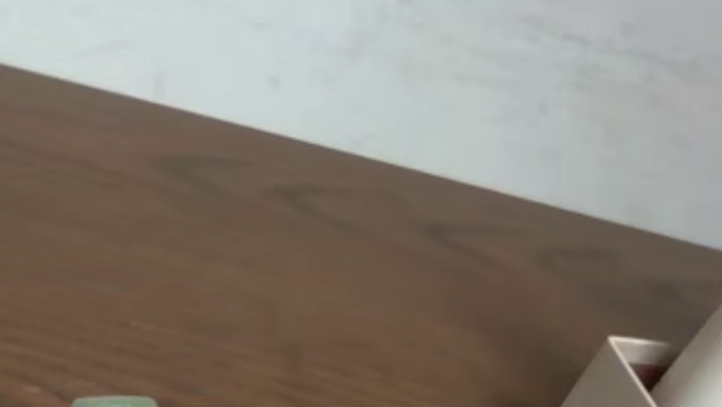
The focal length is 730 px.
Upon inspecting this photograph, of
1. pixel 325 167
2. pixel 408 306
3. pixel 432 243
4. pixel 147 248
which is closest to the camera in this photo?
pixel 147 248

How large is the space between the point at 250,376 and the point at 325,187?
0.766ft

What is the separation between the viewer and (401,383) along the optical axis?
39.2 centimetres

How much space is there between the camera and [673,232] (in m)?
0.70

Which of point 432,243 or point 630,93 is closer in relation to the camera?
point 432,243

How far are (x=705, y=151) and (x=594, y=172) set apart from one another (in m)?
0.09

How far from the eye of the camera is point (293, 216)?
51.0 cm

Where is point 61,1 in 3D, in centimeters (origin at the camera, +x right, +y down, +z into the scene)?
(-22.9, -15.4, 55.4)

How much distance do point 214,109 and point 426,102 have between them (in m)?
0.17

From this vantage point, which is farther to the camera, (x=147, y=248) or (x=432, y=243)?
(x=432, y=243)

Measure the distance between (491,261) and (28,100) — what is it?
14.38 inches

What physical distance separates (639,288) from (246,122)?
33.9 cm

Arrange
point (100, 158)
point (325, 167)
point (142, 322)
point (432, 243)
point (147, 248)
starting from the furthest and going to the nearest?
point (325, 167)
point (432, 243)
point (100, 158)
point (147, 248)
point (142, 322)

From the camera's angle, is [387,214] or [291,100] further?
[291,100]

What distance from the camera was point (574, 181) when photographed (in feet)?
2.18

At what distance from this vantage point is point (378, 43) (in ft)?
1.94

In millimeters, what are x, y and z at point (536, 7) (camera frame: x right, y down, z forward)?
(129, -145, 587)

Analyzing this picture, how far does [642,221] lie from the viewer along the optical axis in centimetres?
69.0

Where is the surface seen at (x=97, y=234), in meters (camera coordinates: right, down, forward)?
(-0.156, 0.018, 0.419)

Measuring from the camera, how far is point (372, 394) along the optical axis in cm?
37.5

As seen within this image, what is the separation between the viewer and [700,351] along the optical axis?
293 millimetres

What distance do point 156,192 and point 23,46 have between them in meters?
0.20

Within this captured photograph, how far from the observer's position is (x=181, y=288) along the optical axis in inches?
15.75
